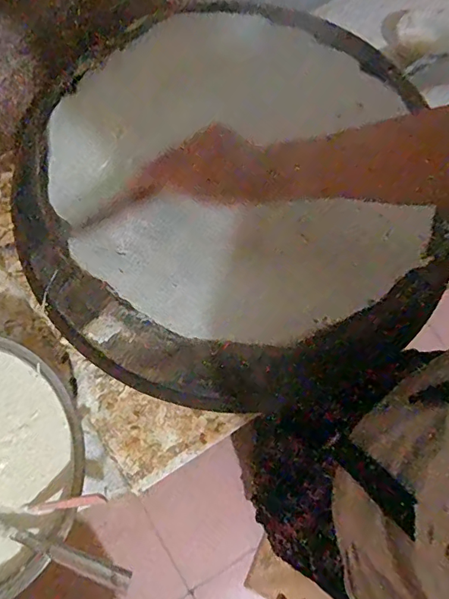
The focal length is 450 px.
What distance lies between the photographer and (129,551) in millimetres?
1242

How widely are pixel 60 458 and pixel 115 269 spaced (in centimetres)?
32.8

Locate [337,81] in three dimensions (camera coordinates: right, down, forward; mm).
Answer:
(148, -292, 627)

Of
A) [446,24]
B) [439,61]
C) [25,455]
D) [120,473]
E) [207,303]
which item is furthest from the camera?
[446,24]

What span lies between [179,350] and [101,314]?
0.329ft

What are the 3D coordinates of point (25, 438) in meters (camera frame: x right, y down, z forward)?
(-0.307, 0.213, 0.667)

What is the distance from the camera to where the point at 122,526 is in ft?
4.106

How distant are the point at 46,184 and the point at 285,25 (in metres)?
0.389

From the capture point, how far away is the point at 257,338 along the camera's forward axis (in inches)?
20.73

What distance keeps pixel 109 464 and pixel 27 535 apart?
0.546 ft

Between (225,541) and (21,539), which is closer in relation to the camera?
(21,539)

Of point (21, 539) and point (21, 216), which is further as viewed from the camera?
point (21, 539)

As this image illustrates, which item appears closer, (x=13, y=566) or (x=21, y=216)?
(x=21, y=216)

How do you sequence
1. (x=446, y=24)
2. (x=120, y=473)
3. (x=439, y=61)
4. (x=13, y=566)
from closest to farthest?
(x=13, y=566), (x=120, y=473), (x=439, y=61), (x=446, y=24)

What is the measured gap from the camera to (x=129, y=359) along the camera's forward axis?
1.674ft

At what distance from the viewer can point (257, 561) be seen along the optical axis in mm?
1223

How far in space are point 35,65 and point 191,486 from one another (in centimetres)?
113.0

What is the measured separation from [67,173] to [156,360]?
256 mm

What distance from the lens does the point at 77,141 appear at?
552 mm

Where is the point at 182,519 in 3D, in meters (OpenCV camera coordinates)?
(-0.126, 0.621, 1.285)

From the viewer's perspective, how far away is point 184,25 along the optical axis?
61.4 cm

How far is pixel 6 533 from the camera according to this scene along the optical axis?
2.036ft

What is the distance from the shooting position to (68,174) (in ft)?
1.786
